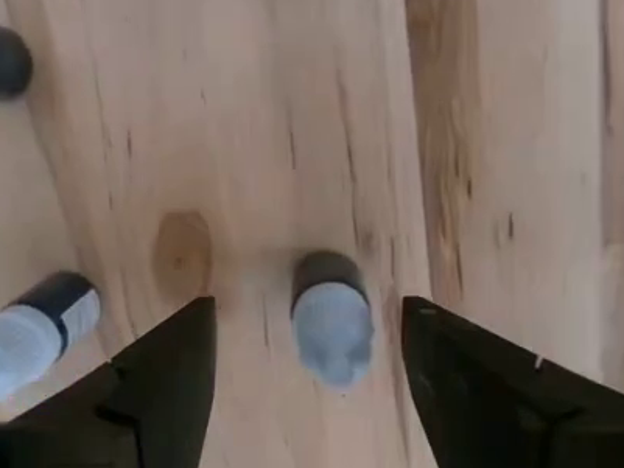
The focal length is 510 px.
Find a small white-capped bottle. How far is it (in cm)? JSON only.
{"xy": [332, 313], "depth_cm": 10.4}
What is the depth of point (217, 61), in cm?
12.6
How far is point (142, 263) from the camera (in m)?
0.140
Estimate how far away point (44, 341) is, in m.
0.116
